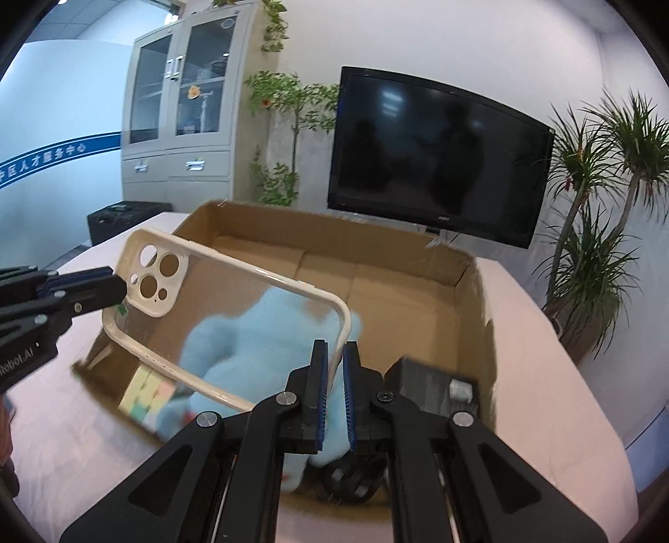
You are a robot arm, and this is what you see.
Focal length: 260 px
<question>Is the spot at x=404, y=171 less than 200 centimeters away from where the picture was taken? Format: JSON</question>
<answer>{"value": true}</answer>
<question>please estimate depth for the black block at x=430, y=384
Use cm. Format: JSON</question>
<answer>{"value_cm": 22.2}</answer>
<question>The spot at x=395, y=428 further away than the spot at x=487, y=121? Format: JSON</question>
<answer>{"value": false}</answer>
